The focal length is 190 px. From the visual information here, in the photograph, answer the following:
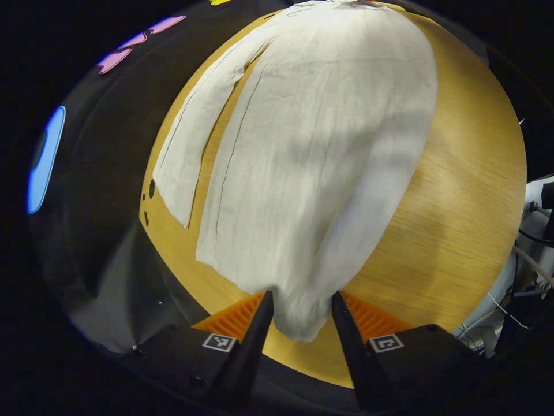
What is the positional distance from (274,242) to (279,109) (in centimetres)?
15.3

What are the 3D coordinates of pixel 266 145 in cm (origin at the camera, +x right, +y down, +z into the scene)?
(-1.2, -7.0, 17.4)

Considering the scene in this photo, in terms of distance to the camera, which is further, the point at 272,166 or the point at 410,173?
the point at 272,166

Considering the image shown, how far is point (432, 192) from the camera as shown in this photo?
9.2 centimetres

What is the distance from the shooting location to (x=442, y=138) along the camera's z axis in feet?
0.275

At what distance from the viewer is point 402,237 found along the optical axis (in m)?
0.104

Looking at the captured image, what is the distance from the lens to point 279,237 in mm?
158

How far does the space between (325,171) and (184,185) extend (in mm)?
240

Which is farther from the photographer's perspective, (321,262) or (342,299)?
(321,262)

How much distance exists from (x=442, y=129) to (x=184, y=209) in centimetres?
34.0

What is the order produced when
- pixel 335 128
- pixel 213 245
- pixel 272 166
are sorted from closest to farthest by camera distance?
pixel 335 128 < pixel 272 166 < pixel 213 245

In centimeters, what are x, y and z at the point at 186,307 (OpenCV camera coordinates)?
(-32.6, 37.3, 49.0)

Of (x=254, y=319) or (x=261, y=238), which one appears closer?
(x=254, y=319)

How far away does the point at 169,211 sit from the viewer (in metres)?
0.315

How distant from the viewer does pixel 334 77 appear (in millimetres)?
133

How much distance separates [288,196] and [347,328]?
0.386 feet

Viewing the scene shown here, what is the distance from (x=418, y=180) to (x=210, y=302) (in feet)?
1.009

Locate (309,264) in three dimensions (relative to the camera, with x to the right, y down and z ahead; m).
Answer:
(0.024, 0.050, 0.135)

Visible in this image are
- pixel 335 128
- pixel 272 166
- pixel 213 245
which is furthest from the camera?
pixel 213 245

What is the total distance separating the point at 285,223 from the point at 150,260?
23.12 inches

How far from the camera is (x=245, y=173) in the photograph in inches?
7.53

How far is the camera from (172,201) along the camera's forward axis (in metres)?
0.306

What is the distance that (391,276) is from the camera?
0.106 m
